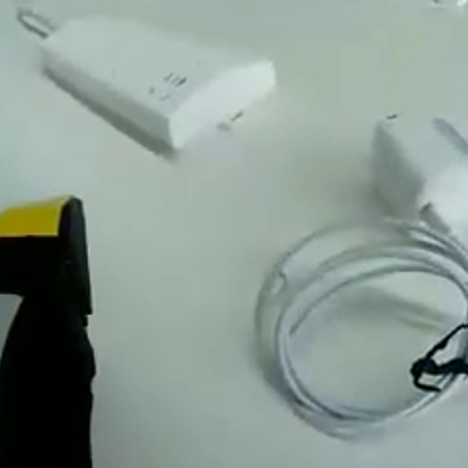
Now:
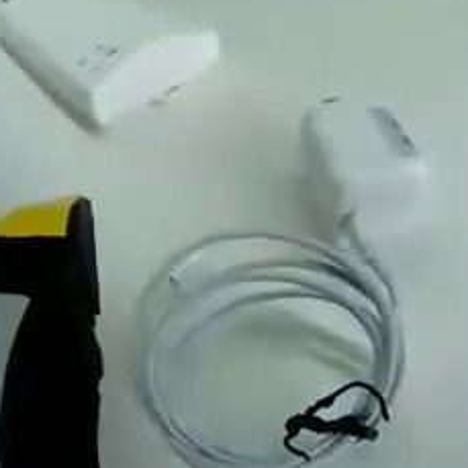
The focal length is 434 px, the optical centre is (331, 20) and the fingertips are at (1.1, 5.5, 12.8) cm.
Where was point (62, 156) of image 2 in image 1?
[134, 177]
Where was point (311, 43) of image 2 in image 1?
[356, 71]
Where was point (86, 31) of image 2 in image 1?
[147, 63]
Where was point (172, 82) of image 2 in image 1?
[237, 109]
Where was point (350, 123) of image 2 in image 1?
[416, 132]
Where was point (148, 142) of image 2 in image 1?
[222, 162]
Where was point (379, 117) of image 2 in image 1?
[440, 126]
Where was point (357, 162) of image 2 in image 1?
[429, 161]
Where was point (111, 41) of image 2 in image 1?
[178, 72]
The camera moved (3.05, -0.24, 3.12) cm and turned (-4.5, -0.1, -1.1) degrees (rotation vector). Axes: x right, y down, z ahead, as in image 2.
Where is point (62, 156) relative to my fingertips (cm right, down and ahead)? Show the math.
Same point in image 1: (134, 177)
Lens distortion: too large to triangulate
Depth by eye ≈ 17.4 cm
Right of the camera ≈ -13.1 cm
Down from the camera ≈ 6.6 cm
From the fingertips = (right, down, depth) − fingertips = (-13.1, 6.6, 17.4) − (1.1, 5.5, 12.8) = (-14.2, 1.1, 4.6) cm
Between the fingers? no
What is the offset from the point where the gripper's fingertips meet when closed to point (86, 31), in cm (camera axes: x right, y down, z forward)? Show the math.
Same point in image 1: (147, 63)
Lens distortion: too large to triangulate
Depth by eye ≈ 23.8 cm
Right of the camera ≈ -15.1 cm
Down from the camera ≈ 0.7 cm
From the fingertips = (right, down, depth) − fingertips = (-15.1, 0.7, 23.8) − (1.1, 5.5, 12.8) = (-16.2, -4.8, 11.0) cm
Between the fingers? no
